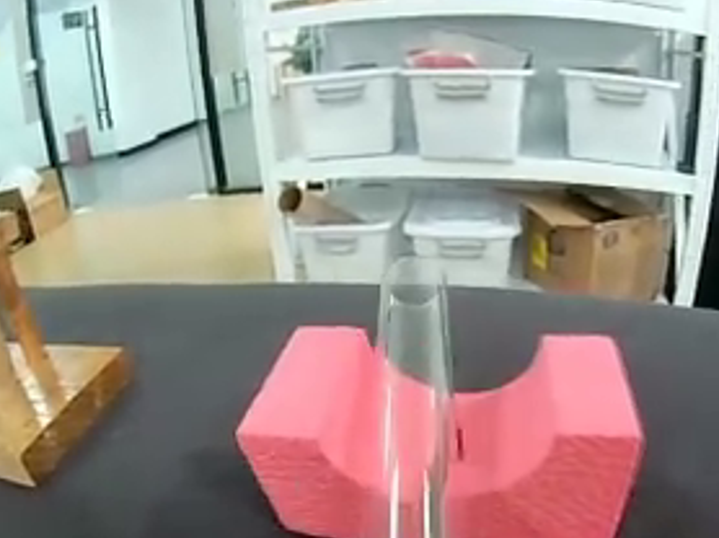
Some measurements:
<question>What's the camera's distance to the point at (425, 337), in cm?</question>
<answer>approximately 13.6 centimetres</answer>
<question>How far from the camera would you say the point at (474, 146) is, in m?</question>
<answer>approximately 1.281 metres</answer>
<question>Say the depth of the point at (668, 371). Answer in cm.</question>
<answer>approximately 18.0 centimetres</answer>
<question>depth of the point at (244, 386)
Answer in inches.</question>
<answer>approximately 7.8 inches</answer>
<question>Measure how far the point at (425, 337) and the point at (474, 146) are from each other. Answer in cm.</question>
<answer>approximately 121.5 centimetres</answer>
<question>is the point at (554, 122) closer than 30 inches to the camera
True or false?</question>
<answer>false</answer>
